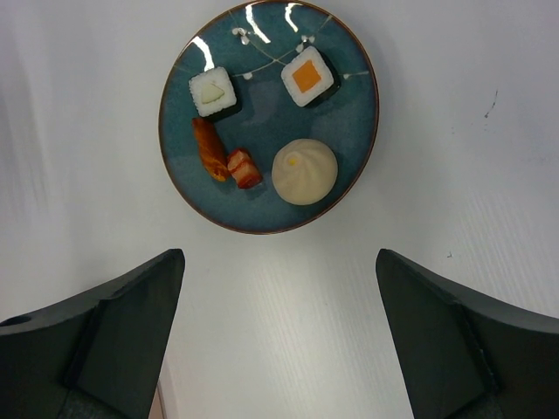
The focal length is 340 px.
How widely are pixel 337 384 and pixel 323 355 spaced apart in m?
0.029

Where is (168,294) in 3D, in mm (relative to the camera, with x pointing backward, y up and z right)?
(-131, -31, -44)

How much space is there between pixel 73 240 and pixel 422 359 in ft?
1.430

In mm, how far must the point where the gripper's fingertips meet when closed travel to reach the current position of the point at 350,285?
187

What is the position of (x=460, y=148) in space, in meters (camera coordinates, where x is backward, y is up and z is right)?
(-0.288, 0.055, 0.151)

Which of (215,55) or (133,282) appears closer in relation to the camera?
(133,282)

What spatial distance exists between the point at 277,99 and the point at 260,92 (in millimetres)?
19

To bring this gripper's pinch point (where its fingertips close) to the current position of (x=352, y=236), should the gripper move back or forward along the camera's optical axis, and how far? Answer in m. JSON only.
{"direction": "forward", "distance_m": 0.168}

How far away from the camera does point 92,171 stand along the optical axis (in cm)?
40.9

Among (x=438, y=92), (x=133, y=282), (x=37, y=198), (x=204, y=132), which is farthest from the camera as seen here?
(x=37, y=198)

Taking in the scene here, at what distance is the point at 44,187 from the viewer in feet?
1.418

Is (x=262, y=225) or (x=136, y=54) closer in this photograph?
(x=262, y=225)

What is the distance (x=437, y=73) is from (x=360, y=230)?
15.1cm

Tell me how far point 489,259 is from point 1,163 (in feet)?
1.925

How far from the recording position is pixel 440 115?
0.293 metres

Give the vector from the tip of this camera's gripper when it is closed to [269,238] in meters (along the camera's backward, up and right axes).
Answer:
(-0.192, -0.006, -0.012)

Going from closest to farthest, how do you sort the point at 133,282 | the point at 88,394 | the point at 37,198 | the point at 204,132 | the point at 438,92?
the point at 88,394 → the point at 133,282 → the point at 438,92 → the point at 204,132 → the point at 37,198

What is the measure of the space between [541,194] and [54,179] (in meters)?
0.520

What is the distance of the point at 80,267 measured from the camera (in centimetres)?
41.6

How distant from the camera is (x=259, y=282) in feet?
1.133

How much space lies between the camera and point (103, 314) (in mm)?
84

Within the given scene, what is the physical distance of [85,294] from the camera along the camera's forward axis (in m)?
0.095

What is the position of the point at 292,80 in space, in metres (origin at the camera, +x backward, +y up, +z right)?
(-0.300, 0.117, 0.008)

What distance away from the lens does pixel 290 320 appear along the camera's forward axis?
0.336 m

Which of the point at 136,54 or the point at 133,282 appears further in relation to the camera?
the point at 136,54

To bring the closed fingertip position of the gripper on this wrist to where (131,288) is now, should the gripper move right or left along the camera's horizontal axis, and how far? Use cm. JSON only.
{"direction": "left", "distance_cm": 4.3}

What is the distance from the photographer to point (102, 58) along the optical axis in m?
0.401
